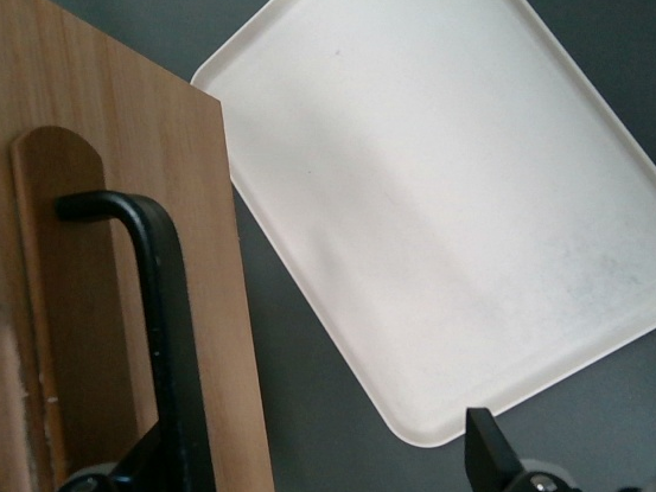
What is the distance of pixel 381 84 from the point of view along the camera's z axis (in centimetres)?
36.9

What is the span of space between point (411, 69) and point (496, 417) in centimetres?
28.3

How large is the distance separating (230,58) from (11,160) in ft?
1.020

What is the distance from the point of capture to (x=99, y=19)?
0.463 meters

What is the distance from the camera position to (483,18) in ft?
1.122

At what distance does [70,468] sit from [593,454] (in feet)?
1.134

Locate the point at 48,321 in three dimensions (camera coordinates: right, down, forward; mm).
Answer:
(-78, 21, 131)

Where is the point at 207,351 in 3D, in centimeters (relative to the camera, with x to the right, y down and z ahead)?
(-5.2, 4.6, 19.8)

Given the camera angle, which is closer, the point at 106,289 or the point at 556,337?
the point at 106,289

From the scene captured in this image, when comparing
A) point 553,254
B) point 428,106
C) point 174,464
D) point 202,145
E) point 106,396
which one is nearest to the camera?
point 174,464

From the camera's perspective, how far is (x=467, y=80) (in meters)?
0.347

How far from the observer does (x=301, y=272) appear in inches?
15.55

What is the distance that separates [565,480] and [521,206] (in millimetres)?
274

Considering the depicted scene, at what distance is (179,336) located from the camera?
126mm

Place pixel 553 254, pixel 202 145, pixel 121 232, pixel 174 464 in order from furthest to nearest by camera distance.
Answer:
pixel 553 254 > pixel 202 145 > pixel 121 232 > pixel 174 464

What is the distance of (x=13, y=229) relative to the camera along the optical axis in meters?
0.132

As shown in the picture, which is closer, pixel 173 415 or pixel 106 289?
pixel 173 415

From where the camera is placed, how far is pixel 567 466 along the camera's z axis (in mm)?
329

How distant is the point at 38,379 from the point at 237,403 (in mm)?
97

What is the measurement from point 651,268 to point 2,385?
36.4 cm

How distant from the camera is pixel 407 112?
14.28 inches

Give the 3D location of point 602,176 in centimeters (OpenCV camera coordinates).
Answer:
(19.7, -5.0, 31.7)

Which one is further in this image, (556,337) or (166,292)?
(556,337)
